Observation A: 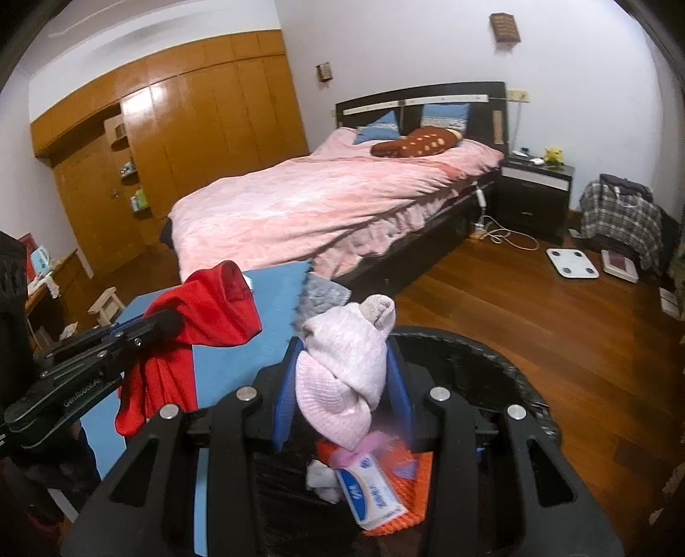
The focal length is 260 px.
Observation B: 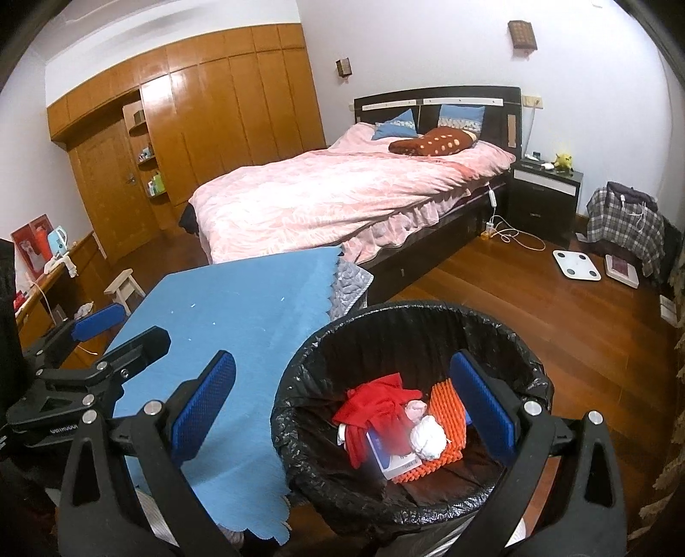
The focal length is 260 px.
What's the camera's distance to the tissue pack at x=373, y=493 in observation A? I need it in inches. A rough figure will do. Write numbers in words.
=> nine inches
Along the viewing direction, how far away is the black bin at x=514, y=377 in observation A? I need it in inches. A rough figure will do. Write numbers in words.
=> nine inches
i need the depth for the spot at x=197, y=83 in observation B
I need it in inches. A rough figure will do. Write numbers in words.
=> eighty-two inches
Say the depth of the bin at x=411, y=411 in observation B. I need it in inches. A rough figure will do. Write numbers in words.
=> fifteen inches
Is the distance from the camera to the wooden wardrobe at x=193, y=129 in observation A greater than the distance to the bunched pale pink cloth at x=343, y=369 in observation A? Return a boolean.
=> true
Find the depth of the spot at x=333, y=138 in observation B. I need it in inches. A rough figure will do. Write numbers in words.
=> one hundred thirty inches
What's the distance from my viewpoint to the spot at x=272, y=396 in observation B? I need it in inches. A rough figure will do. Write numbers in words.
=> thirteen inches
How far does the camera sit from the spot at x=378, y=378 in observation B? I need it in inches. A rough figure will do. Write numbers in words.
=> seventeen inches
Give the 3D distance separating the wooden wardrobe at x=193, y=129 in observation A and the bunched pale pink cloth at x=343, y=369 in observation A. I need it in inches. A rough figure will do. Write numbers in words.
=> one hundred thirty-five inches
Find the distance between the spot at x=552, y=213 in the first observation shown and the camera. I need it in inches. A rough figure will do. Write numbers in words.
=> forty-six inches
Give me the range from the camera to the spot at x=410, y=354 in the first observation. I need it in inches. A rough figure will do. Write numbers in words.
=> thirteen inches
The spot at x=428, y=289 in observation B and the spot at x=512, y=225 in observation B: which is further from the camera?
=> the spot at x=512, y=225 in observation B
